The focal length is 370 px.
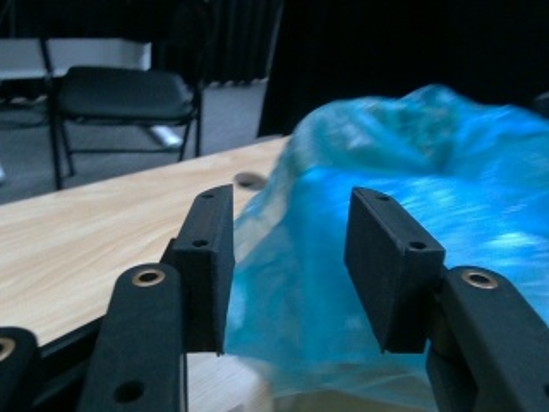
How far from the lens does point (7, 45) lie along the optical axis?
139.9 cm

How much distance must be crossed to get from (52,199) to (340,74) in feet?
4.484

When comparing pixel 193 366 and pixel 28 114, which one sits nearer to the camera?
pixel 193 366

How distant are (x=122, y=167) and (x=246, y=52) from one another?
4.530 ft

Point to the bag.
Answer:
(441,198)

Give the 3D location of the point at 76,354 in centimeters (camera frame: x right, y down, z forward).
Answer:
(-3.5, 2.6, 6.3)

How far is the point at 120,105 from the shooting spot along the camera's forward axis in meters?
1.026

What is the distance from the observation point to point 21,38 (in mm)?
1430

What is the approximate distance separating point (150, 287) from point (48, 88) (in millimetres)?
1122

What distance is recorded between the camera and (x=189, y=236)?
8.0 cm

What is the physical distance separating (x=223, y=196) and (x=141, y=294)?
41mm

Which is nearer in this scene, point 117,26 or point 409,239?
point 409,239

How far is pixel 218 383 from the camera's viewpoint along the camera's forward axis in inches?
11.02

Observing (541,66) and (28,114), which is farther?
(28,114)

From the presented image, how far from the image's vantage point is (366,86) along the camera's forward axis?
4.974 feet

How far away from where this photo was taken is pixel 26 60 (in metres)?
1.459

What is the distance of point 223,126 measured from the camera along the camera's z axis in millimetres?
2057

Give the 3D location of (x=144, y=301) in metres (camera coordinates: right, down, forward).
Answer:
(-0.023, 0.017, 0.064)
